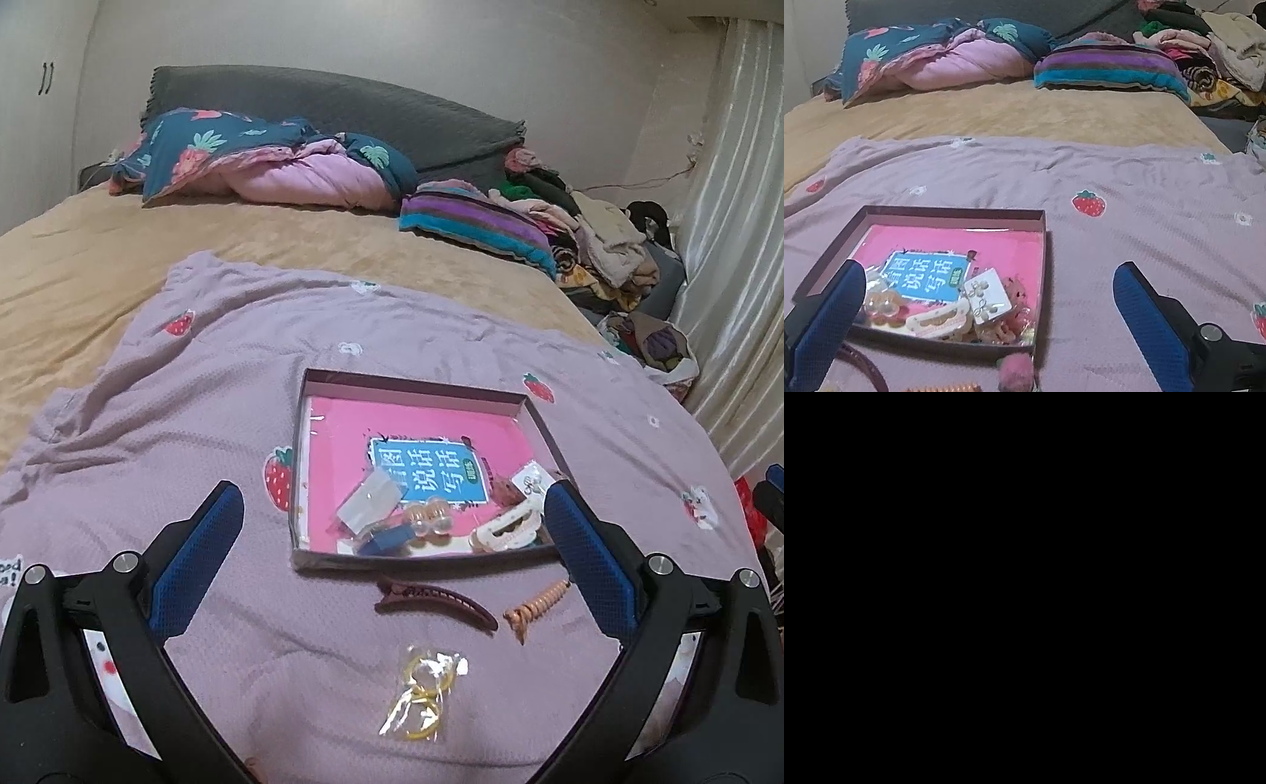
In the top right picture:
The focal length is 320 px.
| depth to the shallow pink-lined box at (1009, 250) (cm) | 44.5 |
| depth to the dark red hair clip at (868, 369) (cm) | 26.8 |
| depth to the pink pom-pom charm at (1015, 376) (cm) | 25.5 |
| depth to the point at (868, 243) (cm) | 45.7 |
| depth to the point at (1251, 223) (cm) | 43.2 |
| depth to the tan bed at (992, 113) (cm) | 96.5 |
